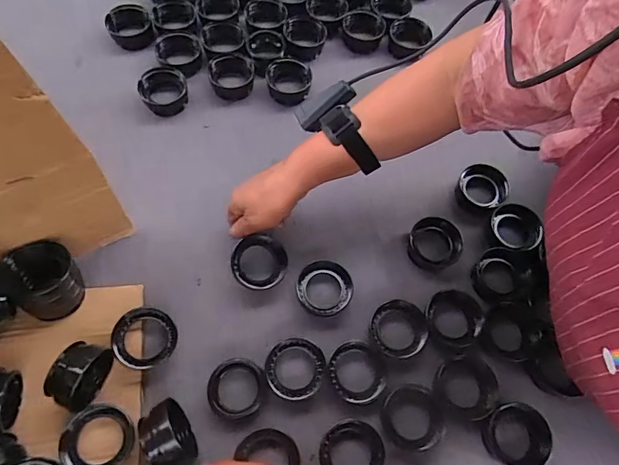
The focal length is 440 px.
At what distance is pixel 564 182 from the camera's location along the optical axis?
323mm

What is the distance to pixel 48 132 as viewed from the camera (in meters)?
0.37

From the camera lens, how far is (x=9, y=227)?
46.7 cm

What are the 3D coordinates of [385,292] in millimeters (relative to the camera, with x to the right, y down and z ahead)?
(101, 79, 576)

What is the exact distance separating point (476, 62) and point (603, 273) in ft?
0.69

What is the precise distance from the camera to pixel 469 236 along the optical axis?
1.992 feet

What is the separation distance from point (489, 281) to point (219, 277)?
0.36 metres

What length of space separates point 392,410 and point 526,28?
0.41 metres

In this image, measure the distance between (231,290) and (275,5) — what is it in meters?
0.49

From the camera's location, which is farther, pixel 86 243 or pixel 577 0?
pixel 86 243

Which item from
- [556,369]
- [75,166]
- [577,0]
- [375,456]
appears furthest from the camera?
[556,369]

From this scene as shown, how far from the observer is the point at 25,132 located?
14.01 inches

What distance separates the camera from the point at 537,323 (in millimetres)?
540

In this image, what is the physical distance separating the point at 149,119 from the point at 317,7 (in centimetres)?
33.7

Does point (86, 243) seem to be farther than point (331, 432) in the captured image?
Yes

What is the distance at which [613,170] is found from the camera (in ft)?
0.89

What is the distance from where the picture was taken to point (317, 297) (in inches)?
21.45

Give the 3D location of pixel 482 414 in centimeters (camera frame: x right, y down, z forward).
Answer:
(19.4, 20.3, 48.6)

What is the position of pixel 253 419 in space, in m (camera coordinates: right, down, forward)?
(-0.064, 0.213, 0.500)

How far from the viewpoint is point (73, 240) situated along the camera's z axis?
54.2 centimetres

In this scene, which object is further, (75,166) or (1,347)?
(1,347)

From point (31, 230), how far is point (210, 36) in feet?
1.36

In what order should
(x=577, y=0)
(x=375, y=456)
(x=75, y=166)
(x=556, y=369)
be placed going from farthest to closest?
1. (x=556, y=369)
2. (x=375, y=456)
3. (x=75, y=166)
4. (x=577, y=0)
